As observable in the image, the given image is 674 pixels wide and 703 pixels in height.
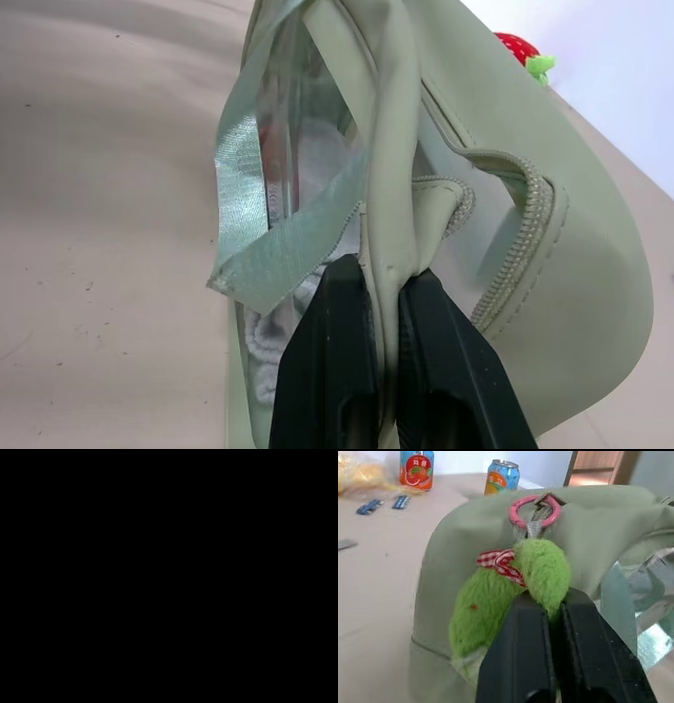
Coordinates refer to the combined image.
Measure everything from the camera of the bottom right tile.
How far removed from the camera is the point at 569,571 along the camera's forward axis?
3.61 inches

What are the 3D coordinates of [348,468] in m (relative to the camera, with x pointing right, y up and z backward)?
(-0.257, 0.178, -0.499)

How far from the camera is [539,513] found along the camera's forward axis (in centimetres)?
13.3

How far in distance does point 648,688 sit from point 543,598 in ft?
0.106

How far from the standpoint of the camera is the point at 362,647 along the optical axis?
0.787ft

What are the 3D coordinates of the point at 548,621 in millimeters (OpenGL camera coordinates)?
(11, -11, -75)

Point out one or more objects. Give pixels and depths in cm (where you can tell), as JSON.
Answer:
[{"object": "green plush keychain", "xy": [505, 596], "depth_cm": 10.4}, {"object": "pink ring", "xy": [535, 510]}]

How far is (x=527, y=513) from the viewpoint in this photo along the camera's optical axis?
133 mm

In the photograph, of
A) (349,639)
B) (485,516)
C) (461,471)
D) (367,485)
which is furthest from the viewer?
(461,471)

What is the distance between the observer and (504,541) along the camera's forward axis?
12.5cm

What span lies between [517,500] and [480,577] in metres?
0.051

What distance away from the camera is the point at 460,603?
0.119m

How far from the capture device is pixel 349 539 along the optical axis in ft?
1.271

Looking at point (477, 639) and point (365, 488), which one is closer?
point (477, 639)

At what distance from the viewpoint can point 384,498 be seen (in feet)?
1.768

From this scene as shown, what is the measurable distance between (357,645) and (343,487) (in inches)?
13.99

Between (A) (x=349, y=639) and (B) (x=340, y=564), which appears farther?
(B) (x=340, y=564)
